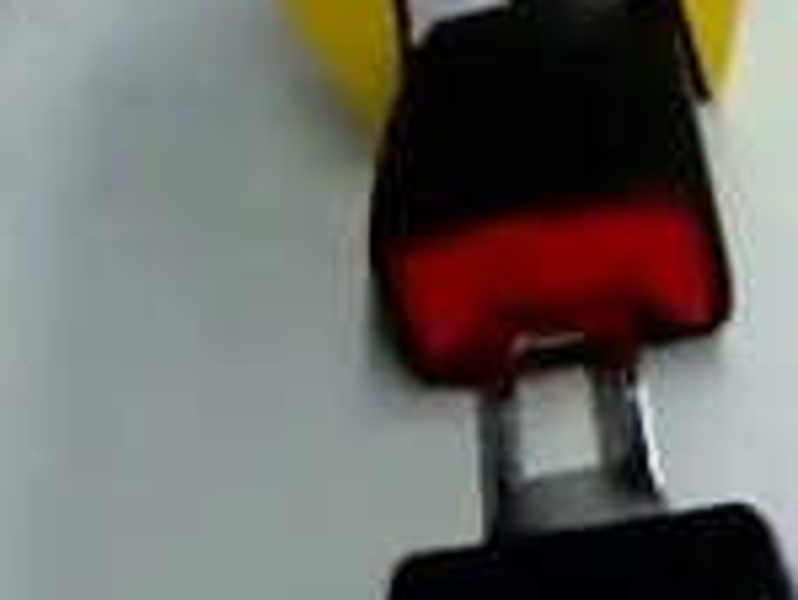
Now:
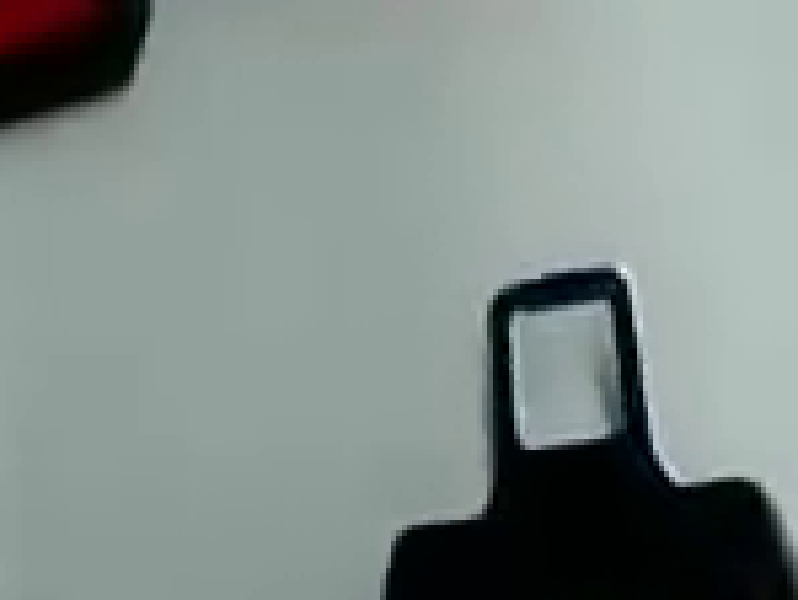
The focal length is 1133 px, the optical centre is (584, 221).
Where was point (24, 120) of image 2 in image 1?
out of view
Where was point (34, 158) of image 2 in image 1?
out of view
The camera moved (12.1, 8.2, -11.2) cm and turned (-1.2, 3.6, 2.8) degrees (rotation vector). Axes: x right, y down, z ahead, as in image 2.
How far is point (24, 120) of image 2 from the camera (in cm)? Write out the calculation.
Same point in image 1: out of view, so can't triangulate
Depth by eye ≈ 24.5 cm
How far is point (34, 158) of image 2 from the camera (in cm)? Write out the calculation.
Same point in image 1: out of view, so can't triangulate
Depth by eye ≈ 23.5 cm
